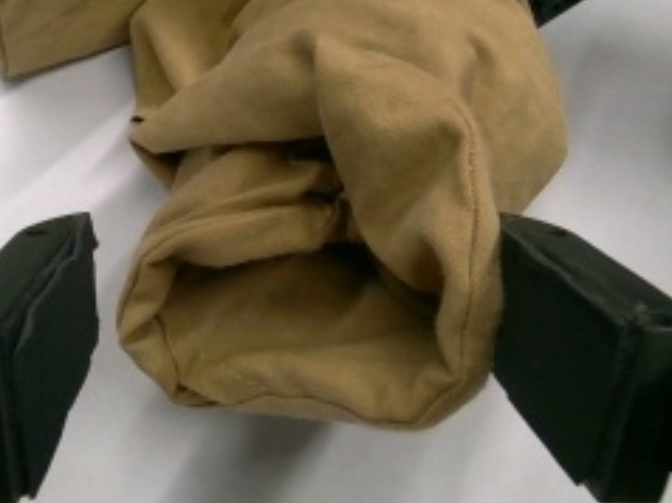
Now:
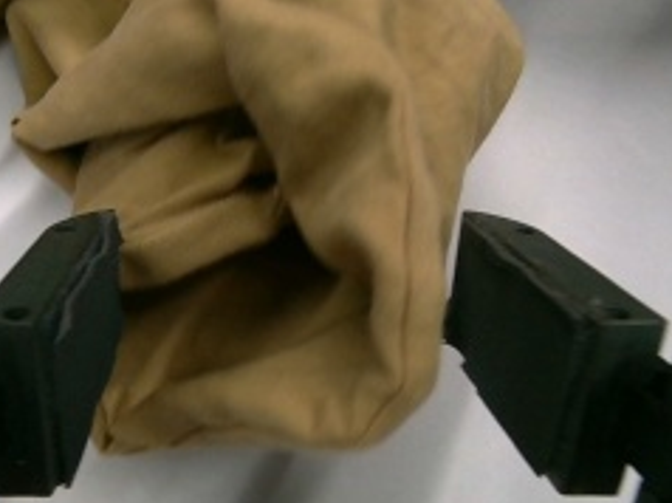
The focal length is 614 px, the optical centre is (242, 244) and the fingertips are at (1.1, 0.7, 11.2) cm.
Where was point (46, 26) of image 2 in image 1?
[166, 41]
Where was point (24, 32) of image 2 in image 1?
[144, 42]
